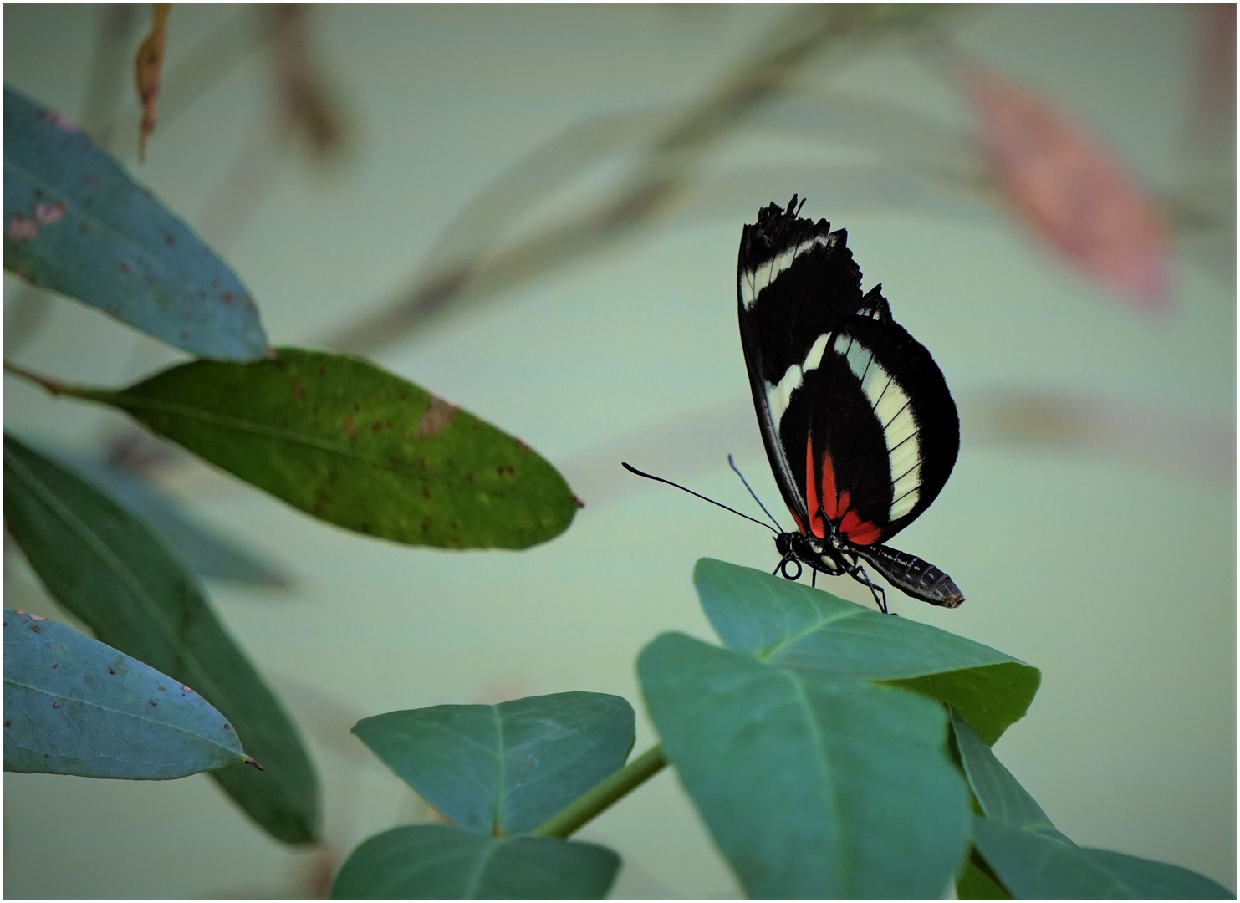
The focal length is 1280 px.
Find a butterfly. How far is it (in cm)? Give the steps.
Pixel: (841, 407)
Edges: (778, 206), (908, 593)
Apparent span = √((908 - 778)² + (593 - 206)²) = 408 px
True span ≈ 4.3 cm
Depth = focal length · true span / apparent span = 1280 · 4.3 / 408 = 13.5 cm
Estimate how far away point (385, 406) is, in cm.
11.7
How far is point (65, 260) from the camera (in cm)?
11.4
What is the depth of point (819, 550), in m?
0.146
